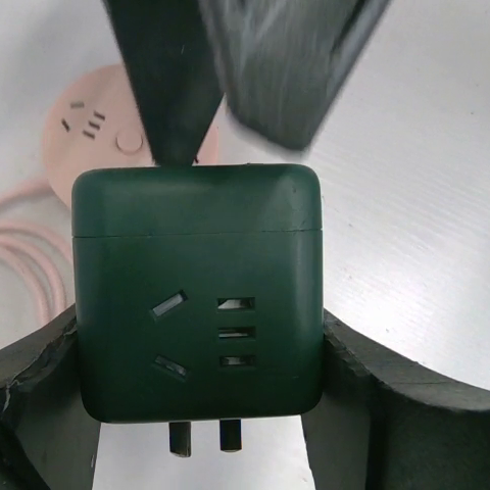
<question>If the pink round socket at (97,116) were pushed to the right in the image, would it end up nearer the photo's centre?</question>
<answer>yes</answer>
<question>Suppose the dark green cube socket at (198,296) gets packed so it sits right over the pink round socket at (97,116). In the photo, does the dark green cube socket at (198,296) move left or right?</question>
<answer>left</answer>
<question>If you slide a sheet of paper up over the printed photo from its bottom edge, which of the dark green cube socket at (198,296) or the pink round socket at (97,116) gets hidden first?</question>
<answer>the dark green cube socket</answer>
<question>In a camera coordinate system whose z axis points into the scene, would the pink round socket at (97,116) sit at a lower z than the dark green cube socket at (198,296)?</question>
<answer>no</answer>
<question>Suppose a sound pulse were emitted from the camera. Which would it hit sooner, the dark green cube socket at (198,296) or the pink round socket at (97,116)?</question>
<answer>the dark green cube socket</answer>
